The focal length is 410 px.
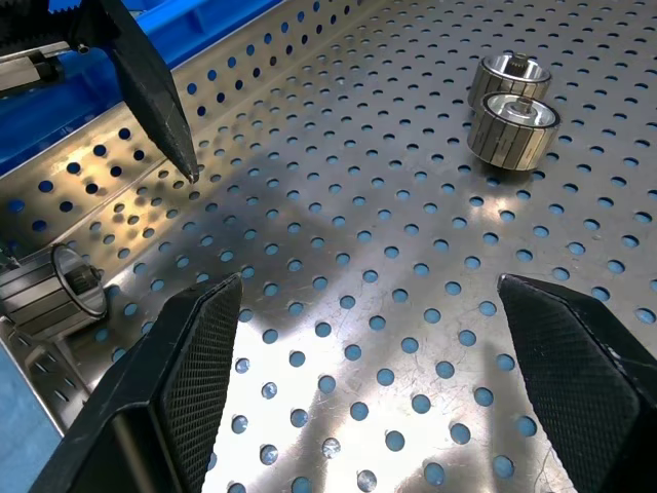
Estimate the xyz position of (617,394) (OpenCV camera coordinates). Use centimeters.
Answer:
(4.5, 2.2, 6.1)

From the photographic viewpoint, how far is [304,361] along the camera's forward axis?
5.90 inches

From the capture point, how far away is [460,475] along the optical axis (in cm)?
12.3

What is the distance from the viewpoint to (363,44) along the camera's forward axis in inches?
10.72

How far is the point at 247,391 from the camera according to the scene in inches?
5.73

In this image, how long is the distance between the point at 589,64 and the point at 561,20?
55 mm

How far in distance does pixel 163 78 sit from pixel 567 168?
17.8 centimetres

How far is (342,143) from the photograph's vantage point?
21.7 cm

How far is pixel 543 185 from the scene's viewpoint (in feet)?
0.602

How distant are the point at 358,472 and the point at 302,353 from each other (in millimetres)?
44

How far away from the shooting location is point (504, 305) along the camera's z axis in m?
0.104

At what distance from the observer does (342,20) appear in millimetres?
281

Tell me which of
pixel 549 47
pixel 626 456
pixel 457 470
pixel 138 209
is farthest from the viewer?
pixel 549 47

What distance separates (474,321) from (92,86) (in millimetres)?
195

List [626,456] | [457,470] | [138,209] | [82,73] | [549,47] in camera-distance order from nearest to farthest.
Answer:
[626,456] → [457,470] → [82,73] → [138,209] → [549,47]

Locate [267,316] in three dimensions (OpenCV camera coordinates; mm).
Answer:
(-22, 27, 162)

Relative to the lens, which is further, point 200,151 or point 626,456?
point 200,151

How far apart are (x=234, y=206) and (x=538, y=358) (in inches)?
5.97

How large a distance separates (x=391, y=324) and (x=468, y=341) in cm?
2.8

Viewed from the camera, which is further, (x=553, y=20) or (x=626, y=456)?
(x=553, y=20)

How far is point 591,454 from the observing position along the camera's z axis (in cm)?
6.6

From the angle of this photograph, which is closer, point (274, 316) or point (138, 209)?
point (274, 316)

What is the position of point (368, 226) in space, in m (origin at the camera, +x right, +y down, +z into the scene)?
(0.020, -0.011, 0.182)
